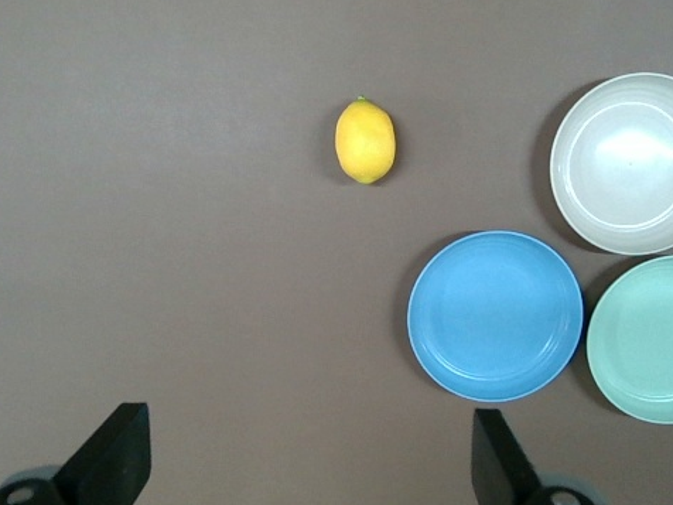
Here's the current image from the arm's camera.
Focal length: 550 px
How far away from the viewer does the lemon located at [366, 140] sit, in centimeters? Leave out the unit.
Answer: 55.2
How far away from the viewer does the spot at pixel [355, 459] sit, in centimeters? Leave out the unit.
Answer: 67.7
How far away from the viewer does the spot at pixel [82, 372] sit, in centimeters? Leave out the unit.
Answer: 67.0
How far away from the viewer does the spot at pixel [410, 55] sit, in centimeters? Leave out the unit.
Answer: 60.2
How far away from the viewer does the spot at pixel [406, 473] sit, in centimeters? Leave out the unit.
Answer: 67.8
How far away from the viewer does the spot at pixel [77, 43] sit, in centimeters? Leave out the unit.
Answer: 60.9
